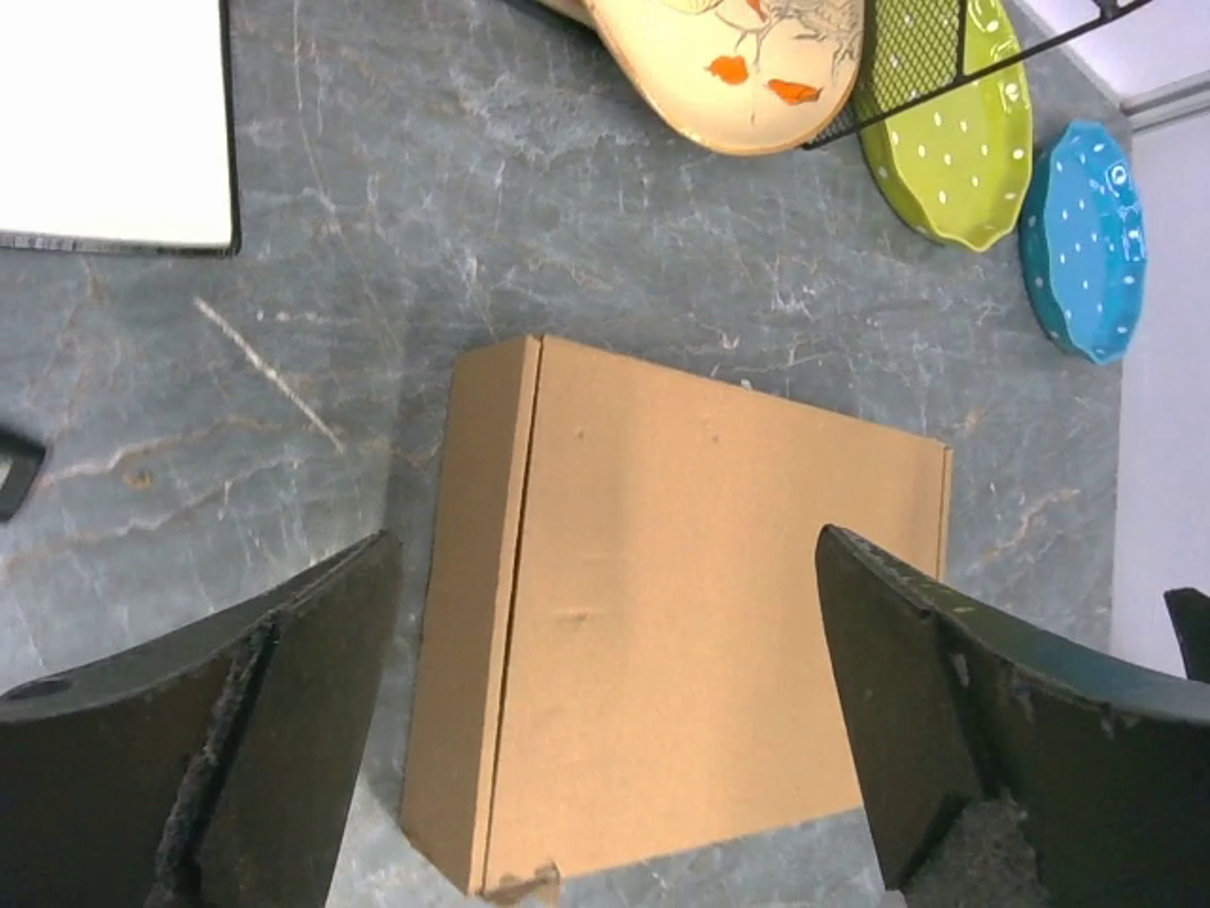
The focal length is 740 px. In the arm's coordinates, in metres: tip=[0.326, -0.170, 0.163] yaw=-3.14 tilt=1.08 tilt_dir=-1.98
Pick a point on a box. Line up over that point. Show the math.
Box: pixel (628, 700)
Spot straight below the gripper: (365, 528)
Error right in the picture ≈ 0.075 m
Error up in the picture ≈ -0.062 m
Picture right, in the arm's axes = (cos(yaw), sin(yaw)) = (cos(-3.14), sin(-3.14)) = (-1.000, -0.002)
Picture up, in the arm's axes = (-sin(yaw), cos(yaw)) = (0.002, -1.000)
Move = error right · picture right + error up · picture up = 0.075 · (-1.000, -0.002) + (-0.062) · (0.002, -1.000) = (-0.075, 0.062) m
New position = tip + move = (0.326, -0.170) + (-0.075, 0.062) = (0.251, -0.108) m
Length of the move = √((-0.075)² + 0.062²) = 0.097 m
Lined up before moving (within 0.02 m)? 0.097 ≥ 0.02, so no
